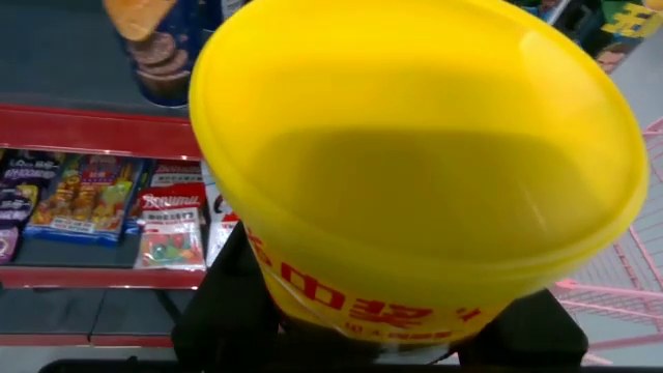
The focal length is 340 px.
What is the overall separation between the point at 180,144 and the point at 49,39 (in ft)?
0.600

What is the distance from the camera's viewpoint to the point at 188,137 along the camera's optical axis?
1.038ft

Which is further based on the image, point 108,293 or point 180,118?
point 108,293

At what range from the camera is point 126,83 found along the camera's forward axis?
320 mm

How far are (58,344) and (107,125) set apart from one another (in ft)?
3.126

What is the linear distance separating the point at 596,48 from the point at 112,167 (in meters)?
0.795

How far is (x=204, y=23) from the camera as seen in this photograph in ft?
0.867

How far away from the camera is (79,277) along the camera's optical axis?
63.2cm

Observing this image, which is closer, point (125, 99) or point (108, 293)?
point (125, 99)

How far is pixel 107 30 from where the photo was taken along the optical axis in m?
0.365

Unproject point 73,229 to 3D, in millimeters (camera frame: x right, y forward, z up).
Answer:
(-475, 631, -73)

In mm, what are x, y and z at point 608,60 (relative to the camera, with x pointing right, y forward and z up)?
(241, 293, 112)

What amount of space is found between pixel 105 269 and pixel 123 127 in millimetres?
442

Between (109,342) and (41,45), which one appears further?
(109,342)

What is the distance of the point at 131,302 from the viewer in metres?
0.965

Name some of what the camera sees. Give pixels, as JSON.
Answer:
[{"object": "held can", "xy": [414, 175]}]

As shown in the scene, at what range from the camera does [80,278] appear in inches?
24.93

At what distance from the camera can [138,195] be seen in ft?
2.276
